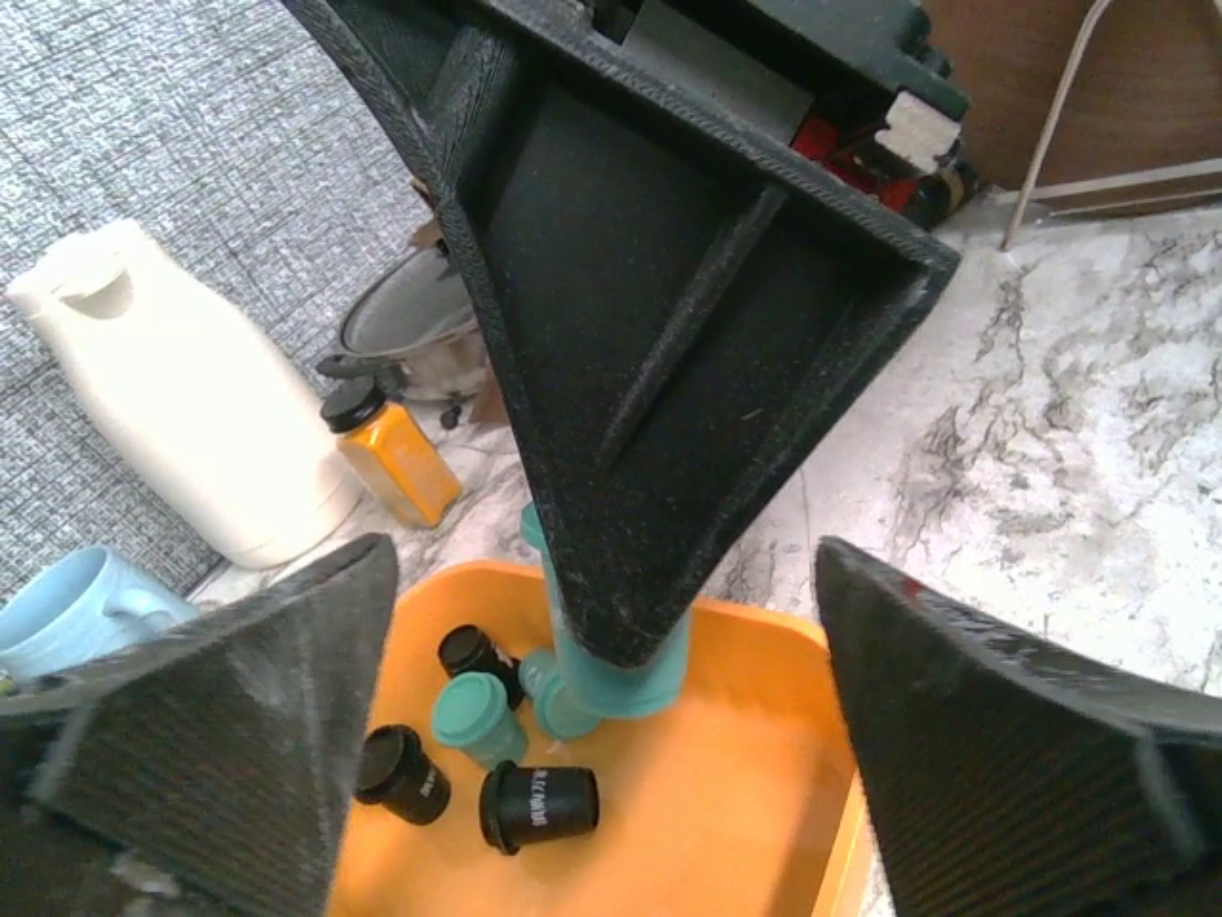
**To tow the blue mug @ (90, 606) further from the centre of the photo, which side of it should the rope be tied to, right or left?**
left

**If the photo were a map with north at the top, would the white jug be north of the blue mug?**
yes

